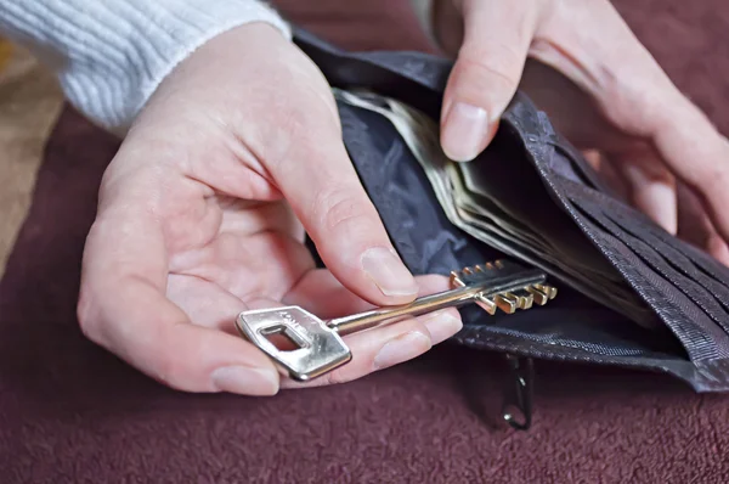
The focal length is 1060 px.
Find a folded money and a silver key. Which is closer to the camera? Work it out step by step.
Folded money: at (506, 210), depth ≈ 33.9 cm
Silver key: at (335, 353), depth ≈ 26.6 cm
Compare the depths: 26.6 < 33.9
Closer: silver key
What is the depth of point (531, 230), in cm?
33.5
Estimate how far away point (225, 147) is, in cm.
32.3
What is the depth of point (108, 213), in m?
0.289
